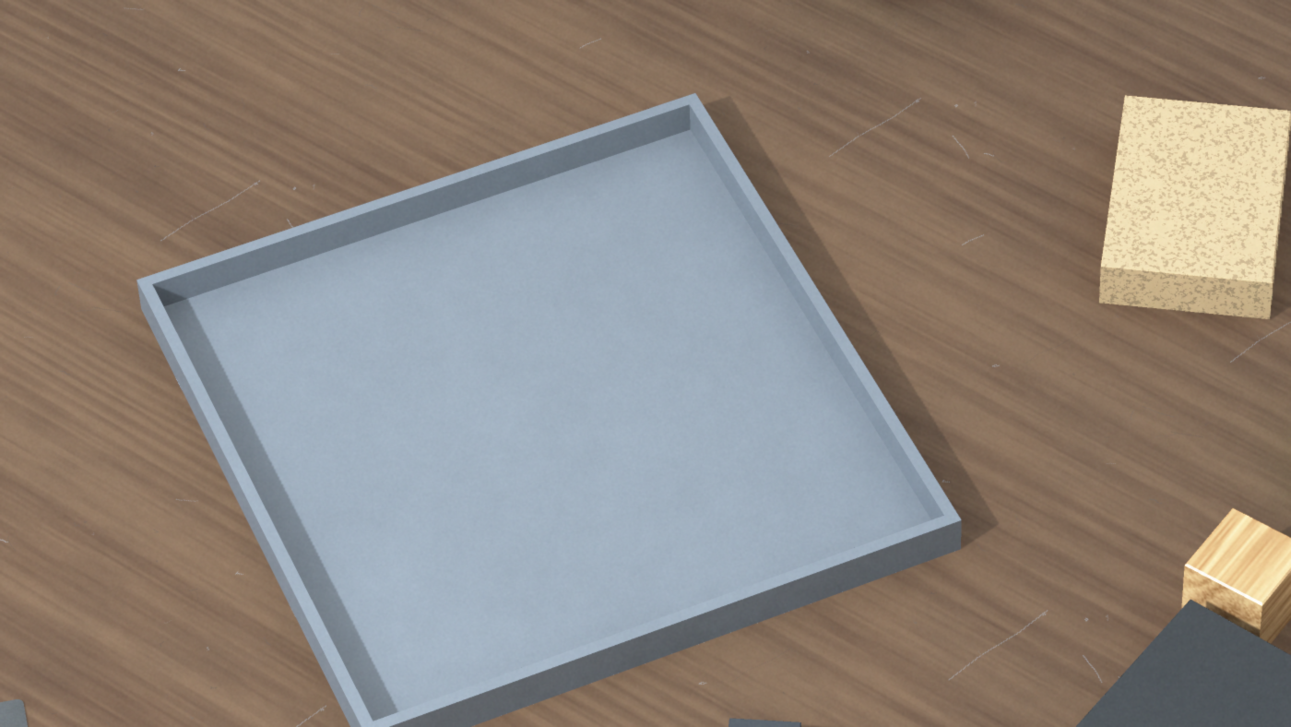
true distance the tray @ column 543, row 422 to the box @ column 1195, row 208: 0.33 m.
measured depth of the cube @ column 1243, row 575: 2.30 m.
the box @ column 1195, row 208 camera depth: 2.47 m.
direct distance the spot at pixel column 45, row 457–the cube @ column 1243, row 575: 0.56 m.
